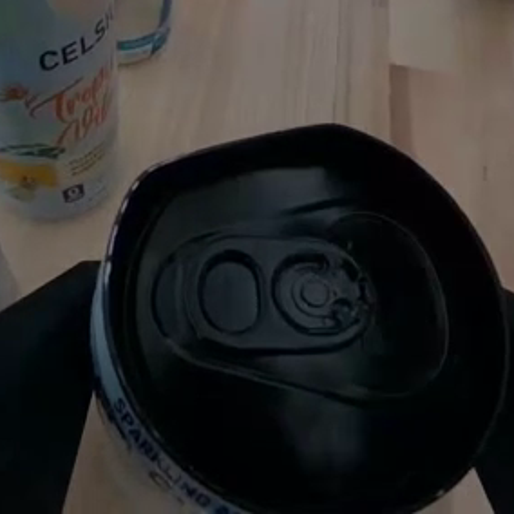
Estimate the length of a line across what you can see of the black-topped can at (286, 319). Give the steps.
True size ≈ 5.8 cm
Edge pixels: (93, 319), (504, 319)
Size in the image = 504 − 93 = 411 px
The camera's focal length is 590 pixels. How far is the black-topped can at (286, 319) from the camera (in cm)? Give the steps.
Distance = focal length × true size / size in the image = 590 × 5.8 / 411 = 8.3 cm
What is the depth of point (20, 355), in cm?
6.8
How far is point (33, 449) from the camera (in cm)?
7.0
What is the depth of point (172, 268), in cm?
8.6
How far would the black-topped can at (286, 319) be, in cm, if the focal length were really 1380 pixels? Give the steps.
Distance = focal length × true size / size in the image = 1380 × 5.8 / 411 = 19.5 cm
